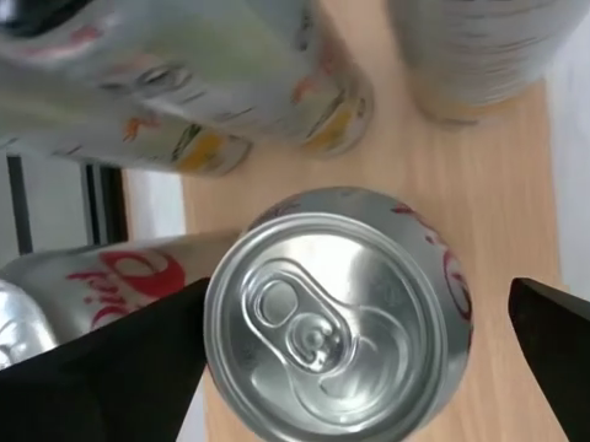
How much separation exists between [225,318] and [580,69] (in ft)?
0.748

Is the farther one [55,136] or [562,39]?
[55,136]

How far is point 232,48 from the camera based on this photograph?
0.084 m

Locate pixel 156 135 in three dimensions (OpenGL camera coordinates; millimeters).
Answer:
(-53, 33, -158)

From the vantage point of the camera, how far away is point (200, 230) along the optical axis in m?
0.239

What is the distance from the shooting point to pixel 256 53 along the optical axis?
9.1cm

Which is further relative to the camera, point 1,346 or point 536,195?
point 536,195

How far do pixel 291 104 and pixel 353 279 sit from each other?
59 millimetres

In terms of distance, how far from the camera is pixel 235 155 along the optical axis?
0.214 metres

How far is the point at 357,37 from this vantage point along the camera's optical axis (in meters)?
0.201

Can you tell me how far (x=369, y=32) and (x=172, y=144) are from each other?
0.369 ft

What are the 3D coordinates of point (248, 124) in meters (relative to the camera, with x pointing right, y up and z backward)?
(-0.014, 0.030, -0.123)

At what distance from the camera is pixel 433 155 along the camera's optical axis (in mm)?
189

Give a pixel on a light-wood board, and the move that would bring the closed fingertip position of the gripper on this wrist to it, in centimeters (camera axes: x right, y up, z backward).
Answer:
[505,184], offset (8.0, 3.7, -7.0)

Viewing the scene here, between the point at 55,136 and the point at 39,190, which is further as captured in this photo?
the point at 39,190

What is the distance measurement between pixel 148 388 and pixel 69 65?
0.193 ft

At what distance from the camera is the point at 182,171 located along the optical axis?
0.198 metres

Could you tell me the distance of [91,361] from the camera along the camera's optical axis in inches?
2.52
